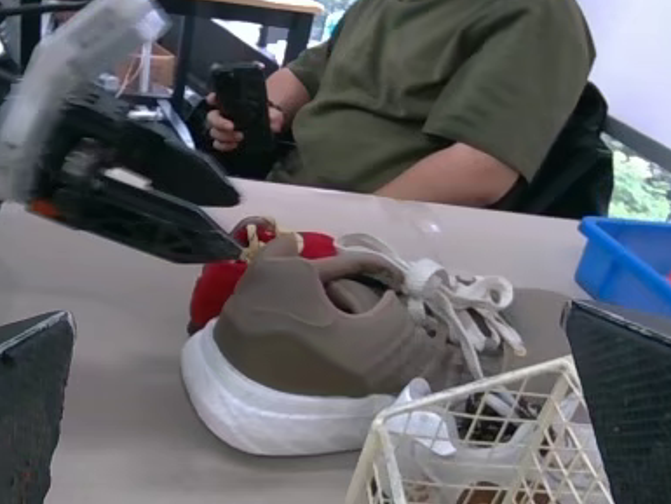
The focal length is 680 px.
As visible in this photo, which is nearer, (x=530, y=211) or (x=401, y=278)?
(x=401, y=278)

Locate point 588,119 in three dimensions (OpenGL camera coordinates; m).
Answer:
(0.323, 0.171, -0.920)

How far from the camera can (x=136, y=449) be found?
340 millimetres

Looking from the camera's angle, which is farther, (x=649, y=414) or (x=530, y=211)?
(x=530, y=211)

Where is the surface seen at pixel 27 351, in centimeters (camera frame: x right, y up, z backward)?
(-3.9, -1.2, -8.2)

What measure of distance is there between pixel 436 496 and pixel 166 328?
0.664 ft

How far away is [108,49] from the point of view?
0.290 meters

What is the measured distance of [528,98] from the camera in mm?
876

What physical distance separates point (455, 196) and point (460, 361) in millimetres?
526

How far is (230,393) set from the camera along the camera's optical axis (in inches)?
13.60

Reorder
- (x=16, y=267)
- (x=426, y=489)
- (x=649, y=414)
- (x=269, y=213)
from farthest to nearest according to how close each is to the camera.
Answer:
(x=269, y=213) > (x=16, y=267) > (x=426, y=489) > (x=649, y=414)

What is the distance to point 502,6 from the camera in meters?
0.901

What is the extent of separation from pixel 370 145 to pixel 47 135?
68.0 centimetres

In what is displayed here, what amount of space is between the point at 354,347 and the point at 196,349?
0.089 m

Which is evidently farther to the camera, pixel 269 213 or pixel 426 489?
pixel 269 213

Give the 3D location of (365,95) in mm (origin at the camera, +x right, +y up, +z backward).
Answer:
(38, 221, -974)

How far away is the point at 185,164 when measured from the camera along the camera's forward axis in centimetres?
34.6

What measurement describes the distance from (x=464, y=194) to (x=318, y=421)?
1.883 feet

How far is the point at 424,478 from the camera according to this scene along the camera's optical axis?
1.038 ft

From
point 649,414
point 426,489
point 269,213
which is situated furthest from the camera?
point 269,213

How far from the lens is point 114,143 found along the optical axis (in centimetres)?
31.3

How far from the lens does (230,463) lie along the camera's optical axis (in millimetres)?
349

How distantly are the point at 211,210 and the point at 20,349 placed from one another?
55.3cm
